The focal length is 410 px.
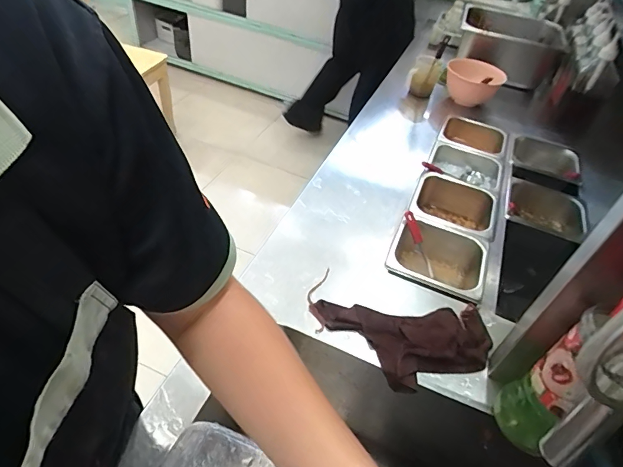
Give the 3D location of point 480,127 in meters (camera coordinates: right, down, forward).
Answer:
(0.459, -0.289, 1.112)

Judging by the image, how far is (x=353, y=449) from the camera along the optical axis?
301 mm

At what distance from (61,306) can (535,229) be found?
0.848 meters

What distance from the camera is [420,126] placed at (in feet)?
3.730

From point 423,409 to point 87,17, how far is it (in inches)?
24.23

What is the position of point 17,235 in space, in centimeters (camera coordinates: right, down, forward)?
(-12.9, 0.1, 18.1)

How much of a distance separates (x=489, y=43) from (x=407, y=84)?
1.066ft

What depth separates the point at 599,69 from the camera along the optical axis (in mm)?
1007

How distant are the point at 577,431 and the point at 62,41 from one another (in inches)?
15.26

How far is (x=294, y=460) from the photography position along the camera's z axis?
305 mm

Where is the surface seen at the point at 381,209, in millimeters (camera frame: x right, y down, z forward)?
(140, -49, 819)

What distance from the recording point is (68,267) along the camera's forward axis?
0.208 metres

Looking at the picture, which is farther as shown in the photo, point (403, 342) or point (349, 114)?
point (349, 114)

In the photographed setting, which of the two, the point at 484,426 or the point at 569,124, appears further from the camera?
the point at 569,124

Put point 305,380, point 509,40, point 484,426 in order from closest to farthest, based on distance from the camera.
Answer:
point 305,380 → point 484,426 → point 509,40

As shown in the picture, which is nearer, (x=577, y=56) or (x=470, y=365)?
(x=470, y=365)

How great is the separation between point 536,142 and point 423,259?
528 mm

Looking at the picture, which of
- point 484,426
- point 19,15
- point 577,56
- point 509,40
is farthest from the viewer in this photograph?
point 509,40

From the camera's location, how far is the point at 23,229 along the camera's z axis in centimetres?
18.3

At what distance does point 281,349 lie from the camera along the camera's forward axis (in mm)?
337

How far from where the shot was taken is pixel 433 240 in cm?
81.9

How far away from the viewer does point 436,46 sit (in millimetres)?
1575

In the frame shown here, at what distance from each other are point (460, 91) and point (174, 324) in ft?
3.469
